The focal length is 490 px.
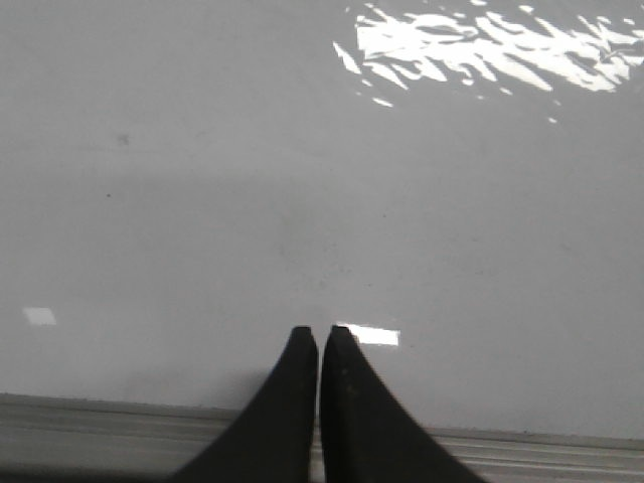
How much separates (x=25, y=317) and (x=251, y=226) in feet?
0.24

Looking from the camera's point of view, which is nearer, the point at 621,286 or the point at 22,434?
the point at 22,434

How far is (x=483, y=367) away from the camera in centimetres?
15.5

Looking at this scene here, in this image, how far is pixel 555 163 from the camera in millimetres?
166

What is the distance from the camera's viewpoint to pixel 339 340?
104mm

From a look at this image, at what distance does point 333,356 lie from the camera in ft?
0.32

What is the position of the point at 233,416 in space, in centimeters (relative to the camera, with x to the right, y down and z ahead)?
(-2.6, 5.6, 14.4)

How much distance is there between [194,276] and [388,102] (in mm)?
86

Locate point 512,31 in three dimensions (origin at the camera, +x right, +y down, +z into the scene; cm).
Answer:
(6.5, -6.5, 17.0)

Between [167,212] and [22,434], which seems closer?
[22,434]

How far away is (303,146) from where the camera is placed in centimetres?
16.5

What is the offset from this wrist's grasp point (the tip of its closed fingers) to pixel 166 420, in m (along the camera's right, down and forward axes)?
(-0.043, 0.023, 0.024)

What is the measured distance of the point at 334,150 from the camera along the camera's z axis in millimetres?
165

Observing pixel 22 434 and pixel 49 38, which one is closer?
pixel 22 434

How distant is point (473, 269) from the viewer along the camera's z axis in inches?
6.33

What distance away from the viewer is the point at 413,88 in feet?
0.55

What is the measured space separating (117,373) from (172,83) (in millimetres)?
93

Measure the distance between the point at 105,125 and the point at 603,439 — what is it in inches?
7.08

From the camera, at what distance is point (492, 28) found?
0.17m

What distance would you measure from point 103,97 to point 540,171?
5.74 inches

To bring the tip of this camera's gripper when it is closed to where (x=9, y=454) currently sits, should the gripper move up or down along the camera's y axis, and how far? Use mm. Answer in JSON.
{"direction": "down", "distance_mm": 27}

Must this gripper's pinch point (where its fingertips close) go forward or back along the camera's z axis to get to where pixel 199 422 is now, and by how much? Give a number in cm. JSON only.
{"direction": "forward", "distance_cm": 2.5}

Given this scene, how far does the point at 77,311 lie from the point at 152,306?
0.87 inches

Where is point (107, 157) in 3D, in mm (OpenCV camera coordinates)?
(-69, -21, 160)

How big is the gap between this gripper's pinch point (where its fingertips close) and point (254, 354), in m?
0.04
